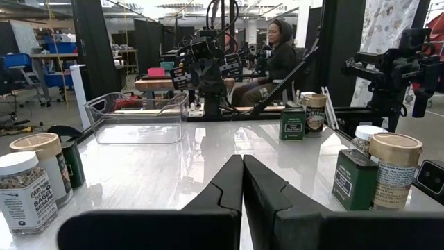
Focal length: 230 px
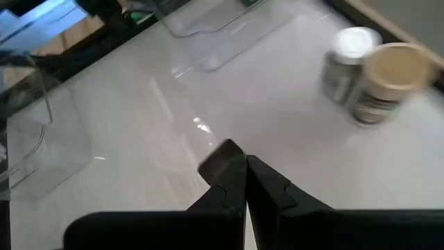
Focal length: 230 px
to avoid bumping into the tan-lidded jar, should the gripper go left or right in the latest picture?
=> Left.
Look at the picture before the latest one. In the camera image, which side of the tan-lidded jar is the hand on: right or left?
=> Right.
